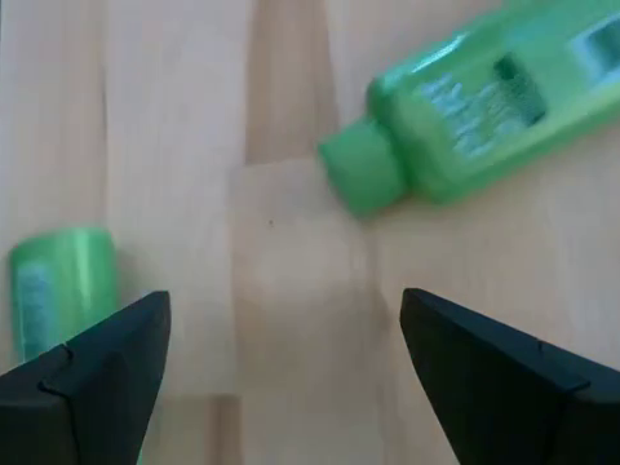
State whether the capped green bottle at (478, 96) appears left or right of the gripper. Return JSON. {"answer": "right"}
